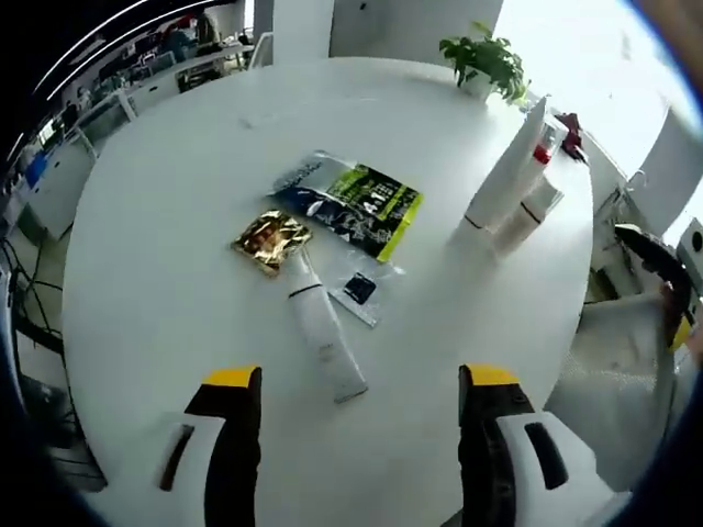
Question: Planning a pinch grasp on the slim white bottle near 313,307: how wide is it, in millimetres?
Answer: Maybe 26 mm.

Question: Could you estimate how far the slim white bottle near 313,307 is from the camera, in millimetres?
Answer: Close to 163 mm.

